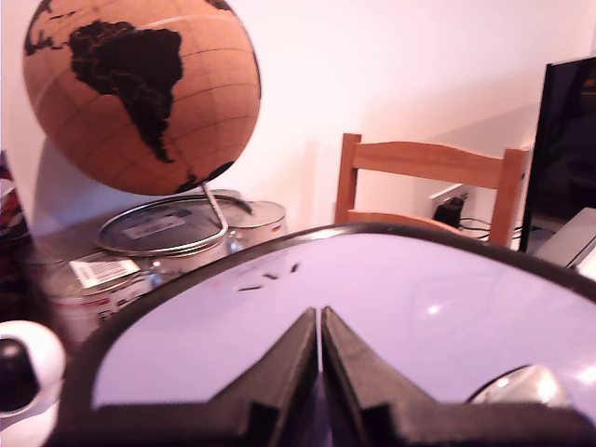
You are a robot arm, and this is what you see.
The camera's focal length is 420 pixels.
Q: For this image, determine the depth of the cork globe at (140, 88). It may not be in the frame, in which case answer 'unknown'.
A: 14.4 inches
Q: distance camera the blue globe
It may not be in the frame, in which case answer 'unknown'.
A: unknown
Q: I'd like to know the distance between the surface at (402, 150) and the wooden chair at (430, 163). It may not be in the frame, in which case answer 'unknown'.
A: 2.1 inches
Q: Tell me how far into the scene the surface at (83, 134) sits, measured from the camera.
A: 15.4 inches
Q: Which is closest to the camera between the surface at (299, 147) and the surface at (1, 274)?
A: The surface at (1, 274)
